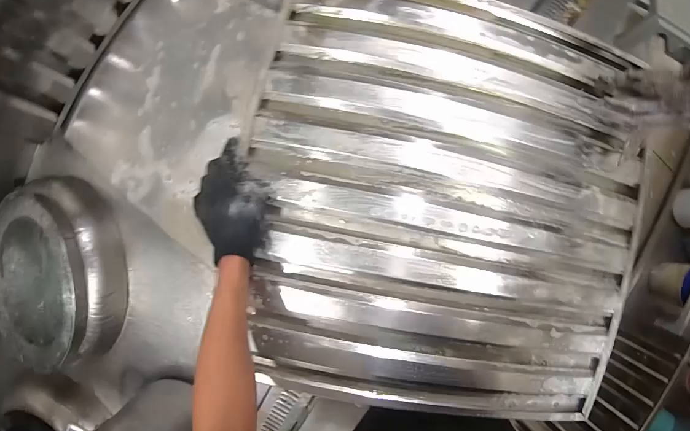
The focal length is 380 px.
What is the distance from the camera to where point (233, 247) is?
0.464 m

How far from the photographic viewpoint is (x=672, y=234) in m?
1.033

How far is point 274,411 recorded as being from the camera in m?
0.620

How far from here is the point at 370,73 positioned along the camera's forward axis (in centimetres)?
52.1

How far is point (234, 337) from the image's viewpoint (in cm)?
40.3

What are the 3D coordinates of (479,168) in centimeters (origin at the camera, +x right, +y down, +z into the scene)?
(18.8, -6.8, 50.8)

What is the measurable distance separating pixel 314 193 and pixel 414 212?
0.141 m

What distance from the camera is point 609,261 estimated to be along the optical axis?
47.3cm

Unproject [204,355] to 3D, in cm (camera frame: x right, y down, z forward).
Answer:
(-16.5, 15.2, 38.5)

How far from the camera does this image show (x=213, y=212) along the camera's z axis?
1.622 feet

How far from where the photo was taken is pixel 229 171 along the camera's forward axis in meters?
0.501

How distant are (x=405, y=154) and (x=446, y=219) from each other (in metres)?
0.107

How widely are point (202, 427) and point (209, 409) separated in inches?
0.87

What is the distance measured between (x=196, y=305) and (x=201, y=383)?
29.9 cm

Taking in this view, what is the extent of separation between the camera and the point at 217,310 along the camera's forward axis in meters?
0.421

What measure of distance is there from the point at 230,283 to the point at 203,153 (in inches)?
9.20

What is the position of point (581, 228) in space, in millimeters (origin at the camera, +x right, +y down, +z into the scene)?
(359, 15, 496)
